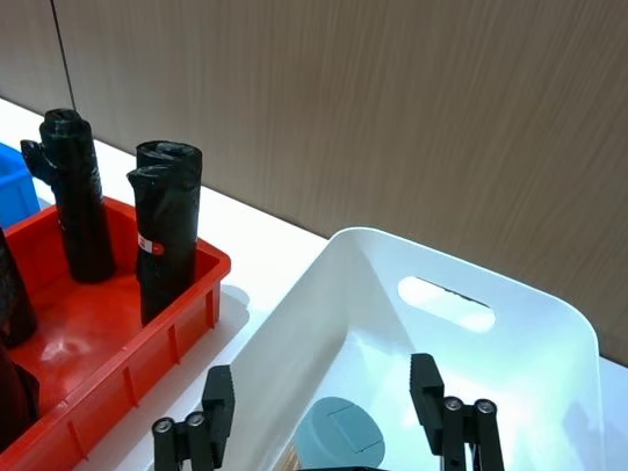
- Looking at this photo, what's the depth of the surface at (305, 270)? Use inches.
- 12.5 inches
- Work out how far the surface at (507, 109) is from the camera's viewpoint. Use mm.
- 373 millimeters
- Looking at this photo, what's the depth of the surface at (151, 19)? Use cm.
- 50.0 centimeters
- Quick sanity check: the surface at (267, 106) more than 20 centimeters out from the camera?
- yes
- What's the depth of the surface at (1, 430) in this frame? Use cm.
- 28.2 centimeters
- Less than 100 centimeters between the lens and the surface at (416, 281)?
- yes
